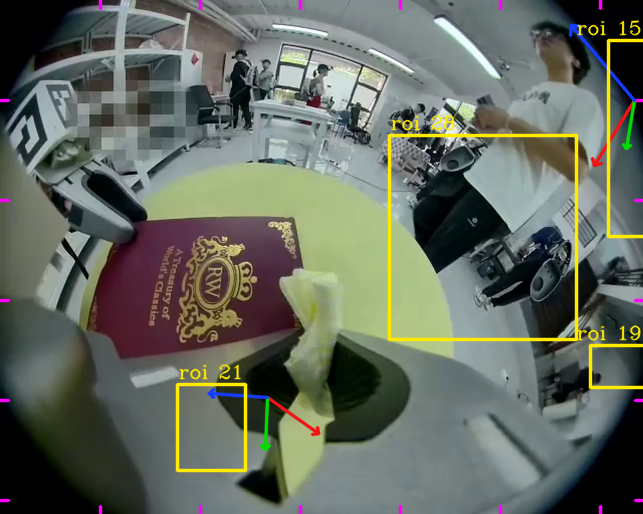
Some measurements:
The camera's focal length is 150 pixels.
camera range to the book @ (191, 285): 0.103 m
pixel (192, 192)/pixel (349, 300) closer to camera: Pixel (349, 300)
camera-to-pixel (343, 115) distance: 3.197 m
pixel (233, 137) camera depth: 2.106 m
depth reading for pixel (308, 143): 1.057 m
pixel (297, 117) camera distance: 0.877 m
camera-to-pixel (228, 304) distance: 0.106 m
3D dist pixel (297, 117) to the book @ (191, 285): 1.271 m
